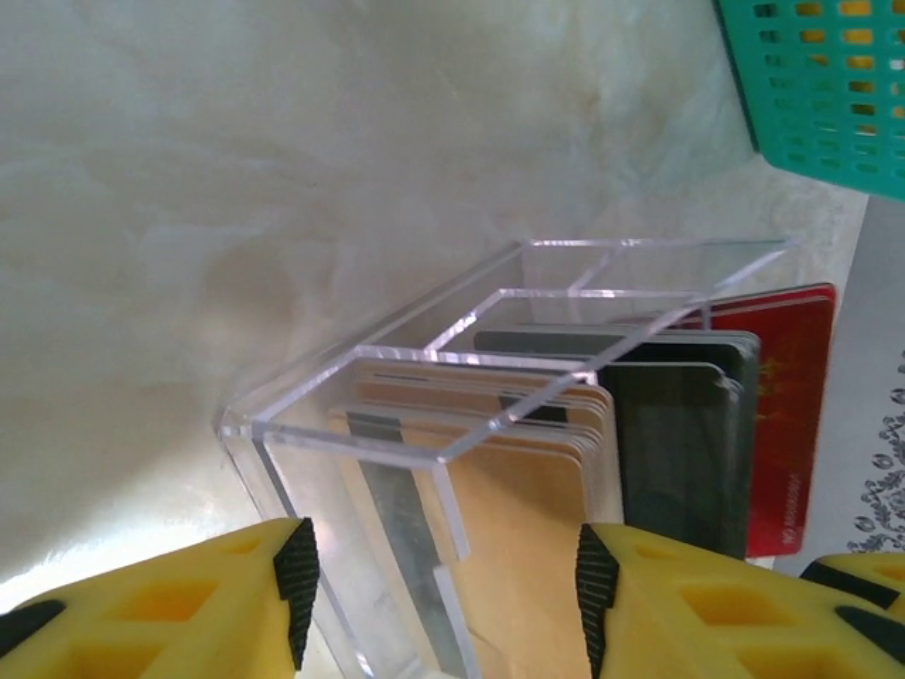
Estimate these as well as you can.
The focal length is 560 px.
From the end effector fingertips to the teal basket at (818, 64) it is 209 millimeters.
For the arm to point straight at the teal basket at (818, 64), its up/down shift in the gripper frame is 75 millimeters up.
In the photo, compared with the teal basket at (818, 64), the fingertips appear lower.
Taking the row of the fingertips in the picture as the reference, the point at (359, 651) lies below it.
